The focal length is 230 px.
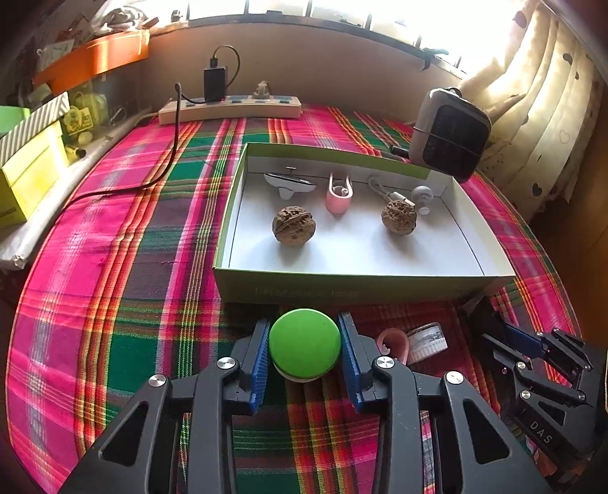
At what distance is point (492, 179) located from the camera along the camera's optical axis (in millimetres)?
553

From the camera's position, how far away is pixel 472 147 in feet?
0.80

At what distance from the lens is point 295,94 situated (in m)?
0.45

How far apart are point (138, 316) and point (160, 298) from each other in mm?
20

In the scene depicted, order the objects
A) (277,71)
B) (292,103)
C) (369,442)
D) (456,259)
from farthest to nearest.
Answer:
(277,71), (292,103), (456,259), (369,442)

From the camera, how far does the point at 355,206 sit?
211 millimetres

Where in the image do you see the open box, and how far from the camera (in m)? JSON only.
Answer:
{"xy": [357, 290], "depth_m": 0.131}

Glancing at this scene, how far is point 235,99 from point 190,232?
314 millimetres

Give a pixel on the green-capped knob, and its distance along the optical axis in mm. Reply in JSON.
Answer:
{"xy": [304, 343], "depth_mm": 98}

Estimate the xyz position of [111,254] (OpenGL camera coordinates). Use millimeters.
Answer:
(-156, 3, -142)

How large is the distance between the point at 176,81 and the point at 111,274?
510 millimetres

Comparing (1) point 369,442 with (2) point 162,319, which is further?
(2) point 162,319

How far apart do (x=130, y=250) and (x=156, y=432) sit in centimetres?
15.3

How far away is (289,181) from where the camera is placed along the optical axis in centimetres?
18.1

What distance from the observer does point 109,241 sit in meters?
0.15

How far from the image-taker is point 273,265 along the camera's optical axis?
6.21 inches

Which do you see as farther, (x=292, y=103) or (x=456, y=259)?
(x=292, y=103)

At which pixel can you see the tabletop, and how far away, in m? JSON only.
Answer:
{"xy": [113, 304], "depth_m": 0.120}

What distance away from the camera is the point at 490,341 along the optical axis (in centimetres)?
12.2

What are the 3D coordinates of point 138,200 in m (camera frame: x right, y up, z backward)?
(-0.161, 0.056, -0.182)
